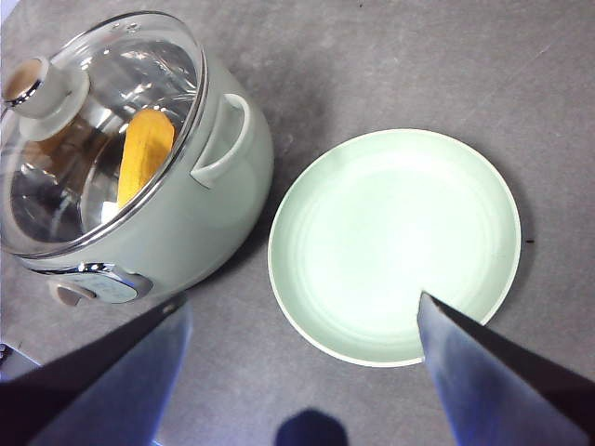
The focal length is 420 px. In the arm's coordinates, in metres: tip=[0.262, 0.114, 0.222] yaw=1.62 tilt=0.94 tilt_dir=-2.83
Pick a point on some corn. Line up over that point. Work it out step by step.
Corn: at (147, 154)
Going straight down, the gripper lands at: (401, 393)
Gap right in the picture ≈ -0.200 m
Gap up in the picture ≈ 0.205 m
Picture right, in the arm's axes = (cos(yaw), sin(yaw)) = (cos(1.62), sin(1.62)) = (-0.049, 0.999)
Picture up, in the arm's axes = (-sin(yaw), cos(yaw)) = (-0.999, -0.049)
Move = gap right · picture right + gap up · picture up = -0.200 · (-0.049, 0.999) + 0.205 · (-0.999, -0.049) = (-0.195, -0.210) m
Goal = tip + move = (0.262, 0.114) + (-0.195, -0.210) = (0.067, -0.096) m
Distance to move = √((-0.195)² + (-0.210)²) = 0.287 m
Lined up already (within 0.02 m)? 0.287 ≥ 0.02, so no
